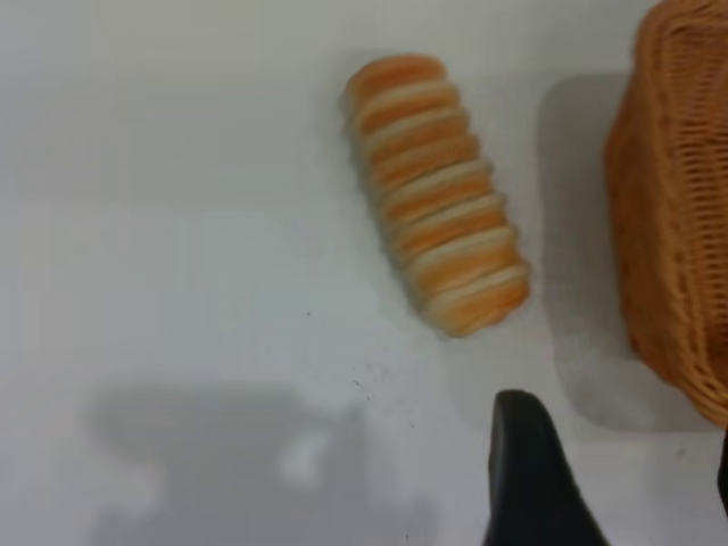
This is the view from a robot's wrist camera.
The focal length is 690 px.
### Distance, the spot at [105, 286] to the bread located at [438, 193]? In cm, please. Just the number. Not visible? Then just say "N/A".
15

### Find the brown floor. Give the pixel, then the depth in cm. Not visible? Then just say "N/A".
N/A

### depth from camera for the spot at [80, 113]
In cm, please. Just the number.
31

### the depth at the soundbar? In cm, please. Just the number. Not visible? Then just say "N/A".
N/A

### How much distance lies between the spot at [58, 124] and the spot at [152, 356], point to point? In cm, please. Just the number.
11

